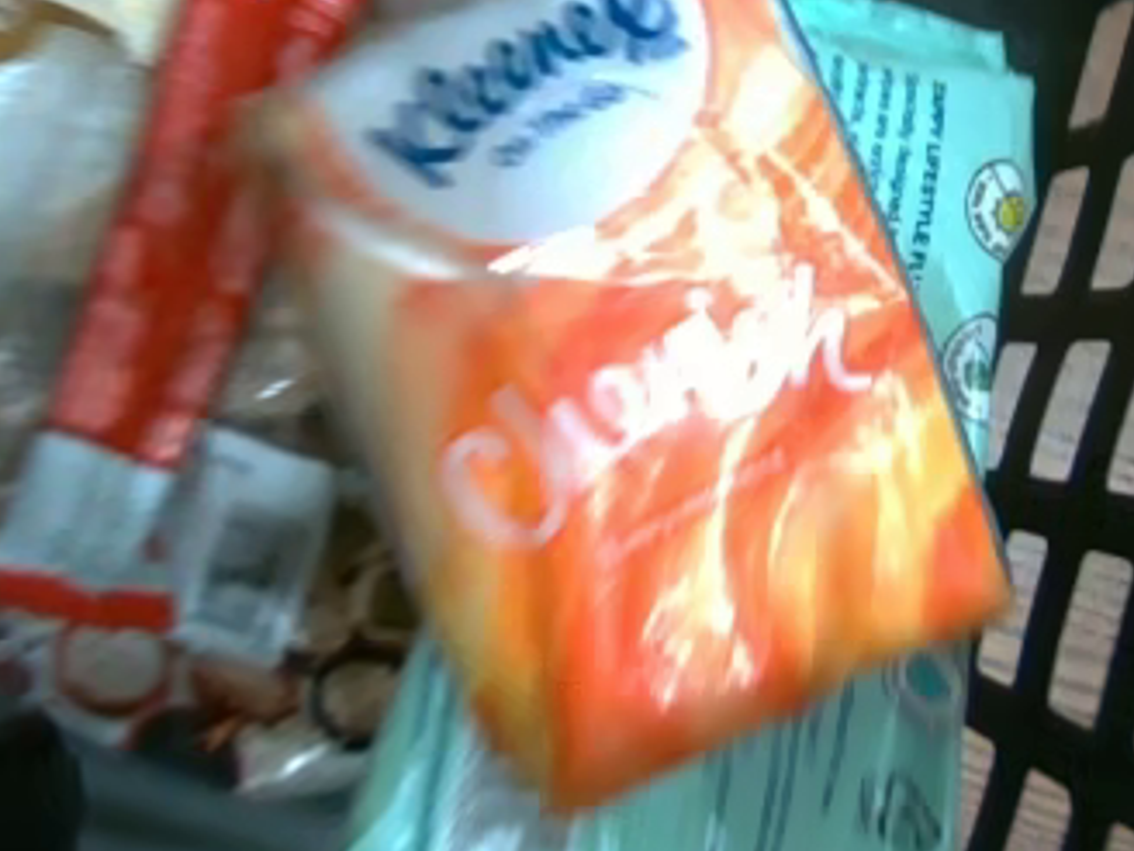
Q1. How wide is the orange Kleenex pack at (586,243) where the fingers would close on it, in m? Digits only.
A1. 0.053

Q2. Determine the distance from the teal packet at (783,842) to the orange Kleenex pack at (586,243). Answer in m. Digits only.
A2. 0.082

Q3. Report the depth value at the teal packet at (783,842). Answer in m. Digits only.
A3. 0.140

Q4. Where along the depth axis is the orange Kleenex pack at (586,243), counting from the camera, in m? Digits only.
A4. 0.102

